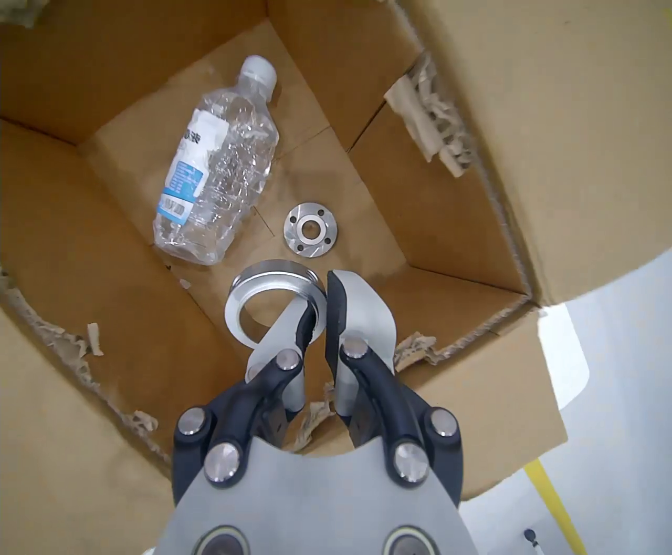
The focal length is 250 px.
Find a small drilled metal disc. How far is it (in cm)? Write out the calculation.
Pixel: (290, 231)
Edge pixels: (311, 202), (311, 257)
Size in the image = 257 - 202 = 55 px
True size ≈ 5.9 cm
Depth = focal length × true size / size in the image = 250 × 5.9 / 55 = 26.8 cm
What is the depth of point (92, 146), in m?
0.230
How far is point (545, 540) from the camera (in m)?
1.487
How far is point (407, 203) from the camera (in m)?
0.213
